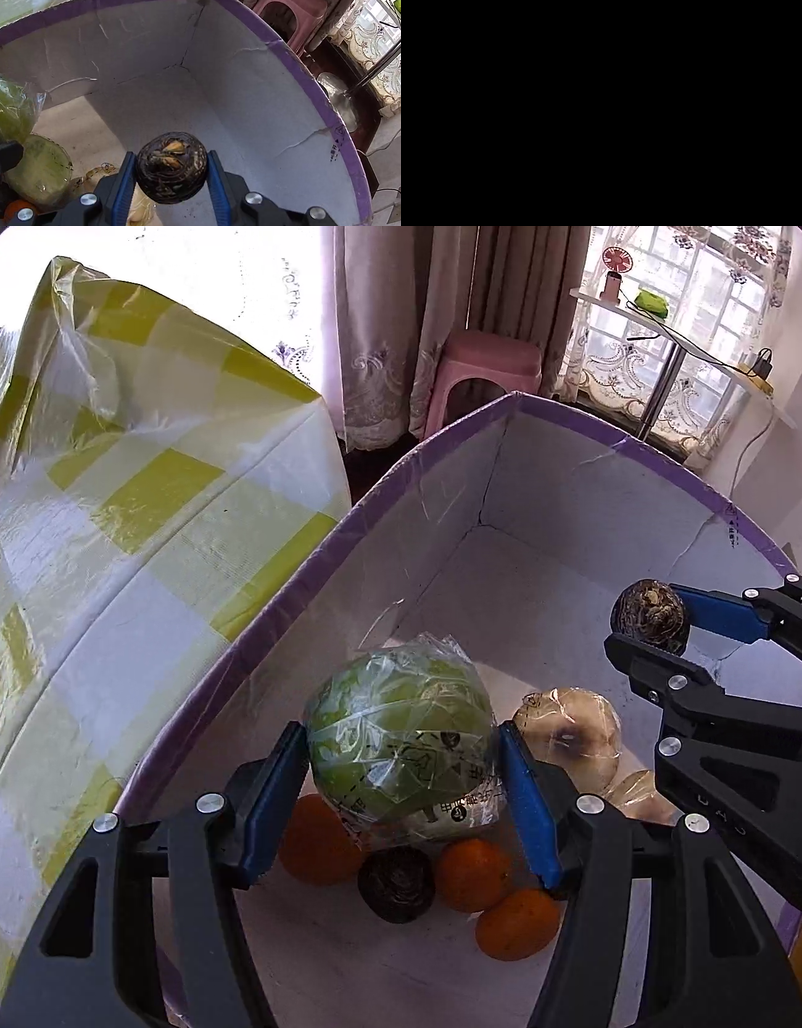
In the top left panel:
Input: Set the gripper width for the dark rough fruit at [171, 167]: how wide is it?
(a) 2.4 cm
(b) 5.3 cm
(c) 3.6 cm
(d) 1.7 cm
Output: c
